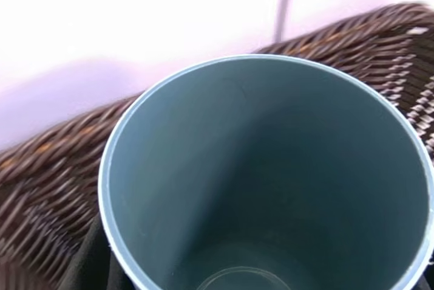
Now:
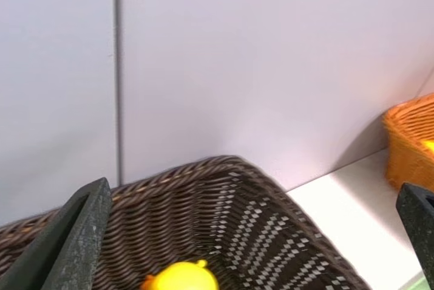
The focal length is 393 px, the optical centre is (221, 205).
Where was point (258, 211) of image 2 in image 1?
out of view
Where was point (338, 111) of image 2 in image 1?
out of view
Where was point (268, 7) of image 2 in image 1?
out of view
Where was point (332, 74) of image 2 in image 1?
out of view
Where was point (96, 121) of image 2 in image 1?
out of view
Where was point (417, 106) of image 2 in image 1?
out of view
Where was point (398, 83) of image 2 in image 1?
out of view
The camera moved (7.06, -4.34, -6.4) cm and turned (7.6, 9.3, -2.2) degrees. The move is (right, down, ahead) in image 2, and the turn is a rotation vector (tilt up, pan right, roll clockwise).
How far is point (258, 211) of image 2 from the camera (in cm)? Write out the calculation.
Match in image 1: out of view, so can't triangulate
Estimated depth ≈ 32.6 cm
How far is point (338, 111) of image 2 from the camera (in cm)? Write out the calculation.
Match in image 1: out of view, so can't triangulate
Estimated depth ≈ 40.2 cm
